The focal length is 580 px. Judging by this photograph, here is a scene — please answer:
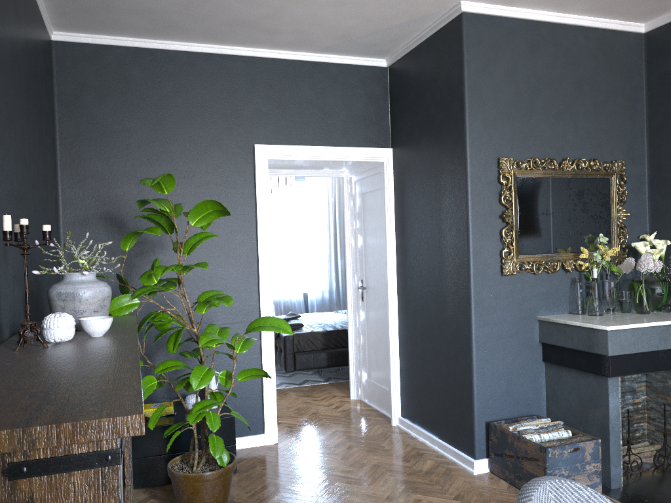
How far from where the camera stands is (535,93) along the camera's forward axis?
153 inches

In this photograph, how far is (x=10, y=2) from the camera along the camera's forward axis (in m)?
2.54

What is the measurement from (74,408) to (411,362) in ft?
12.0

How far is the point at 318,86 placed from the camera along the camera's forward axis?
4568 millimetres

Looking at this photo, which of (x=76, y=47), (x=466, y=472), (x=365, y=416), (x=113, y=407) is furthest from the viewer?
(x=365, y=416)

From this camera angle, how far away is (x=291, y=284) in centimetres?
919

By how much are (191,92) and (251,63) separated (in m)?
0.51

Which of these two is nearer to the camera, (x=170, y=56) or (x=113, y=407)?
(x=113, y=407)

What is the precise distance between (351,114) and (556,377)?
249 cm

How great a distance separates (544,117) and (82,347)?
3.25 metres

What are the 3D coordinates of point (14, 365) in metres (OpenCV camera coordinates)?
(-0.89, 0.29, 1.60)

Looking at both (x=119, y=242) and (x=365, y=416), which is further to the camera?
(x=365, y=416)

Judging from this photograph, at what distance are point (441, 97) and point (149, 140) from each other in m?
2.08

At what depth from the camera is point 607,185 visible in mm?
4057

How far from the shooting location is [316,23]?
12.9ft

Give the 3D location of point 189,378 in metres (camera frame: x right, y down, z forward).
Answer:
(-0.82, 0.66, 3.25)

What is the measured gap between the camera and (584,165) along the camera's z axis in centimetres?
396

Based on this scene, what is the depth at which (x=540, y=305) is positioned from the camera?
390 cm

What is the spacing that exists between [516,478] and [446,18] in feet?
9.67

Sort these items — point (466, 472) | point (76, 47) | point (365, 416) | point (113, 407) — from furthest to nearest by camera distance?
point (365, 416), point (76, 47), point (466, 472), point (113, 407)

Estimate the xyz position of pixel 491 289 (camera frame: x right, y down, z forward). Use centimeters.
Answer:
(101, 18, 377)

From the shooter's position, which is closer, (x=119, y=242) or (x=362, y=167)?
(x=119, y=242)

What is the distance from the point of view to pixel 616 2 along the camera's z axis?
375 centimetres
